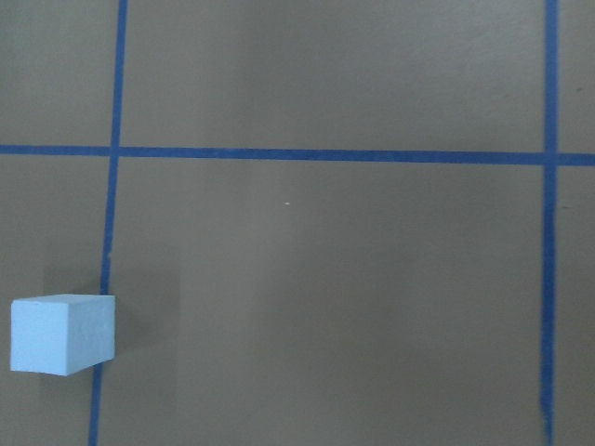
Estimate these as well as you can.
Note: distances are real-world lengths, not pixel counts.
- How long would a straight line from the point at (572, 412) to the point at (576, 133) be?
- Approx. 0.218m.
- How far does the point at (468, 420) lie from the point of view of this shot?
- Approx. 0.343m.
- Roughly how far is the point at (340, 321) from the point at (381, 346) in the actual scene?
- Approx. 0.039m.
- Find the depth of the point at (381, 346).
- Approx. 0.361m.
